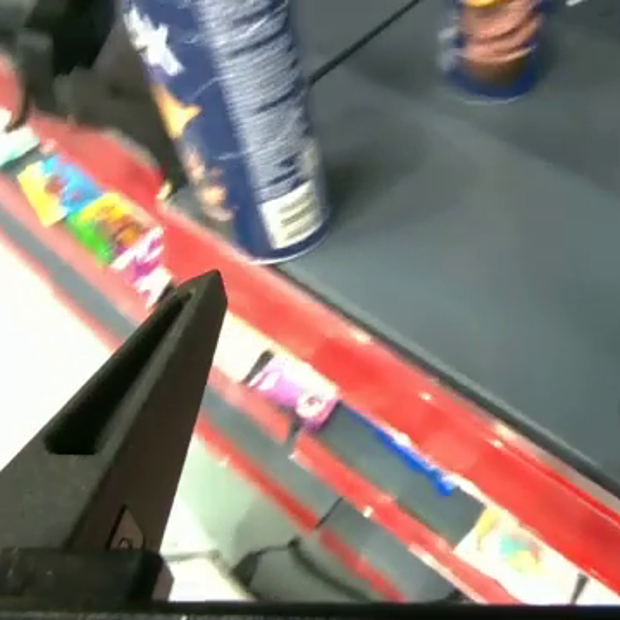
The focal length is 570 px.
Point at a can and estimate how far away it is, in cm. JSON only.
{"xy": [491, 33], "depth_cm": 32.5}
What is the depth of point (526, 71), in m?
0.357
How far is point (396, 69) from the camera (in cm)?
39.4
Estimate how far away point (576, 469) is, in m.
0.246
